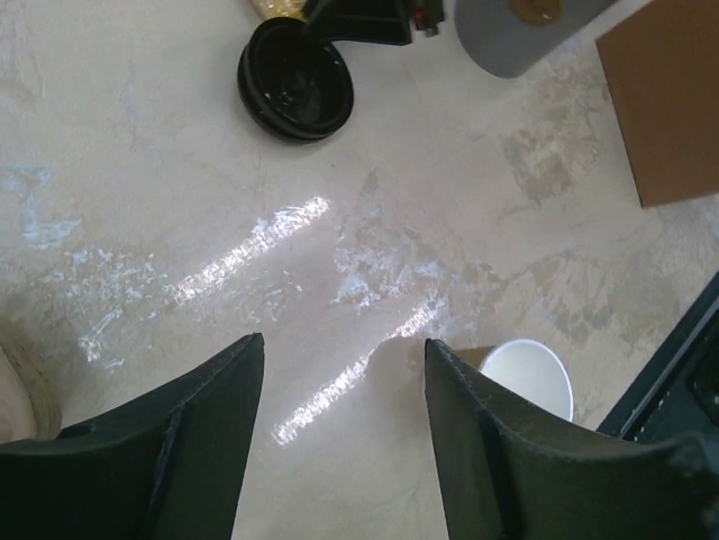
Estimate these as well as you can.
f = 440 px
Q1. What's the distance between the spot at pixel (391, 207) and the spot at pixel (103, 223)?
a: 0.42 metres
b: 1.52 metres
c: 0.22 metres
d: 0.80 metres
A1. c: 0.22 metres

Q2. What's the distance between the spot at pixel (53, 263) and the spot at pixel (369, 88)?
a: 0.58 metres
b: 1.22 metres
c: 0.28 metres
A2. c: 0.28 metres

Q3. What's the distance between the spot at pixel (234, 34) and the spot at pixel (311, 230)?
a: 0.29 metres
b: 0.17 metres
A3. b: 0.17 metres

